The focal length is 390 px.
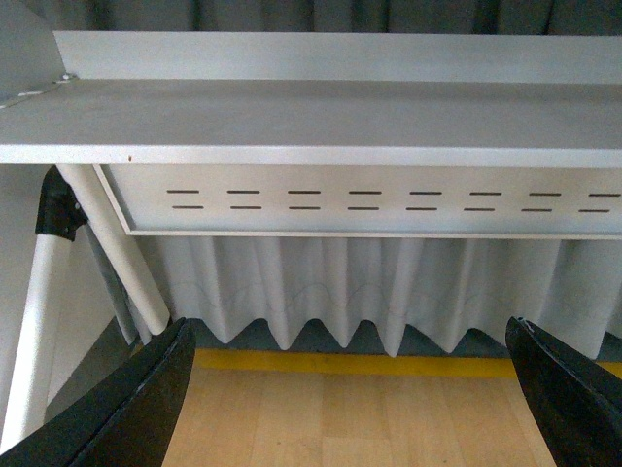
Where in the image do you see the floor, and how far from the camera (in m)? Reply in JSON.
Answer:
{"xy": [339, 418], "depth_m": 0.722}

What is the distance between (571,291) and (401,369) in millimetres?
359

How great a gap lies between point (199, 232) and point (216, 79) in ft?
0.743

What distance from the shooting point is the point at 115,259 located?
597mm

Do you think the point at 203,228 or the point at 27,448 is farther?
the point at 203,228

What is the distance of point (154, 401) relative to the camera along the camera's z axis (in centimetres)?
7.9

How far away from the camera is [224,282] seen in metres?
0.746

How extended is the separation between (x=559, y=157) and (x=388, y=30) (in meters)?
0.280

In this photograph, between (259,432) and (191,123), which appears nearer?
(191,123)

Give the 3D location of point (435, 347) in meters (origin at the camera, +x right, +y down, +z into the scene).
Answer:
(0.273, 0.236, 0.842)

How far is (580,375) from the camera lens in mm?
75

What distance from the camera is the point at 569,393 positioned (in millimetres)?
77

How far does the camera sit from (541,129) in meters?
0.417

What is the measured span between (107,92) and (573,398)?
1.879ft

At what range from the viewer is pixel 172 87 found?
522 millimetres

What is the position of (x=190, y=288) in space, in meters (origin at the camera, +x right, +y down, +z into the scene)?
(-0.239, 0.098, 0.774)

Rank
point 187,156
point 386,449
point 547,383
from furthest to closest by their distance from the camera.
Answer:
point 386,449, point 187,156, point 547,383

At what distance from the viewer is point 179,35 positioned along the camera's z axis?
1.642ft
